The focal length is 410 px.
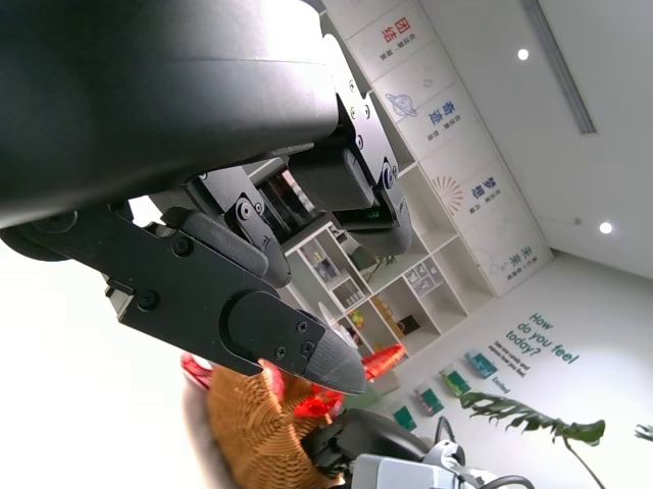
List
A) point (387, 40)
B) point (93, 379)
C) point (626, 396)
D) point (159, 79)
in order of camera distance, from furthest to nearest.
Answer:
point (387, 40) > point (626, 396) > point (93, 379) > point (159, 79)

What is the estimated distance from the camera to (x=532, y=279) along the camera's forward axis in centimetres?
366.5

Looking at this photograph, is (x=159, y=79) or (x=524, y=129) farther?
(x=524, y=129)

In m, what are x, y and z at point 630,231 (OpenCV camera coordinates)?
(2.048, -0.088, 2.755)

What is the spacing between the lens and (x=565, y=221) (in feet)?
10.832

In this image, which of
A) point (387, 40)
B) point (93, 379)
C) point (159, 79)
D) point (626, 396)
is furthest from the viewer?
point (387, 40)

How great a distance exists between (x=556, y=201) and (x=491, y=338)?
1244 mm

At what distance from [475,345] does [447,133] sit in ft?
5.929

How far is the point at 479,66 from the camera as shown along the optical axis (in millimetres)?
3065

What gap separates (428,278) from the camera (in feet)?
12.613

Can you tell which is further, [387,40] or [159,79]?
[387,40]

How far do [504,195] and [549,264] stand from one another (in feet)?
2.606

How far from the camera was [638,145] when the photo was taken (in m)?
2.285

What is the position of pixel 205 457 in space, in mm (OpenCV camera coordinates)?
(-132, 223, 418)

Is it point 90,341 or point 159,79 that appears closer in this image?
point 159,79

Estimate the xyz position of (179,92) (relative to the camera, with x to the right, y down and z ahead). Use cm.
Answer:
(-2.4, -2.4, 6.2)

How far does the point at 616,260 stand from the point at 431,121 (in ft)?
5.887

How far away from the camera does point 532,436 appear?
97.91 inches

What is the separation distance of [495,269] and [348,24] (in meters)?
2.442

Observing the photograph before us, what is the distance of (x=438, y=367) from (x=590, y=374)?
1.154 metres

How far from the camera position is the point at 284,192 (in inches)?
132.75

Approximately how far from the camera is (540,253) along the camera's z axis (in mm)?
3743

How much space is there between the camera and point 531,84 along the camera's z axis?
2.722 meters
